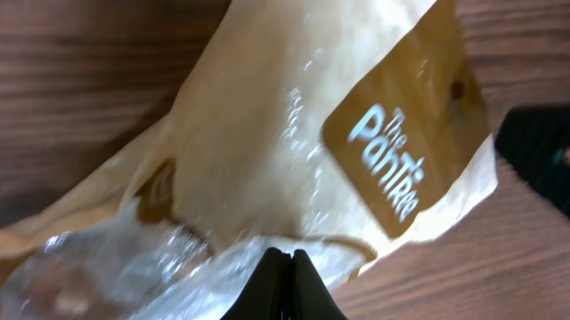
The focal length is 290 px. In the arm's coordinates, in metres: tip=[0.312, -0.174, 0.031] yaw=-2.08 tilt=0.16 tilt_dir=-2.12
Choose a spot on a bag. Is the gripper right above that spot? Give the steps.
Bag: pixel (315, 152)
Where the gripper would land: (271, 205)
Error right in the picture ≈ 0.019 m
Error up in the picture ≈ 0.023 m
Picture right, in the arm's axes = (cos(yaw), sin(yaw)) = (cos(-2.08), sin(-2.08)) = (-0.487, -0.873)
Picture up, in the arm's axes = (-sin(yaw), cos(yaw)) = (0.873, -0.487)
Move = error right × picture right + error up × picture up = 0.019 × (-0.487, -0.873) + 0.023 × (0.873, -0.487) = (0.011, -0.028) m
Goal = tip + move = (0.312, -0.174) + (0.011, -0.028) = (0.323, -0.202) m
Length of the move = √(0.011² + (-0.028)²) = 0.030 m
Lined up (within 0.02 m)? 0.030 ≥ 0.02, so no
